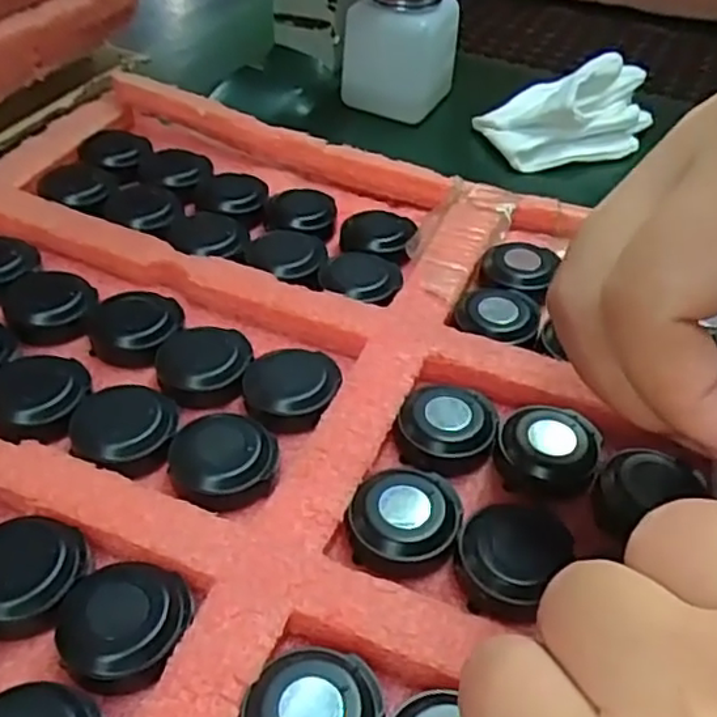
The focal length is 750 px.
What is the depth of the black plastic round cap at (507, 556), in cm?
19.6
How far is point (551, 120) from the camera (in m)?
0.374
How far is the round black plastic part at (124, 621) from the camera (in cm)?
17.9
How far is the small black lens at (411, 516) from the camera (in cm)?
20.3
